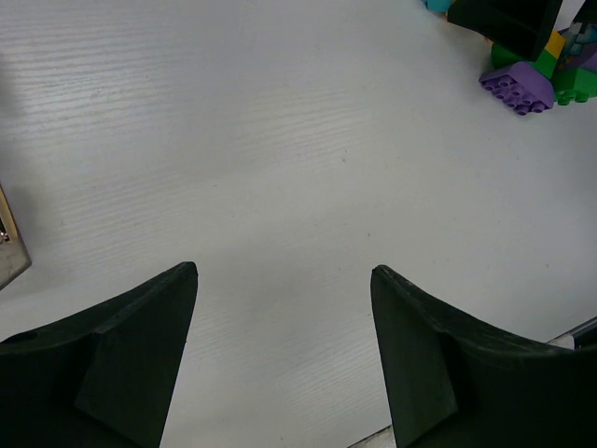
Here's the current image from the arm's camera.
Distance of the purple brick @ column 518, row 87 from the lens, in m?
0.31

the depth at point column 155, row 241, in m?
0.26

Which has more distance from the camera: point column 350, row 94 or point column 145, row 57?
point column 350, row 94

Point column 90, row 334 is it farther from camera than point column 484, row 82?
no

Checking: how far is the purple brick @ column 518, row 87 from point column 321, row 296, in m?
0.25

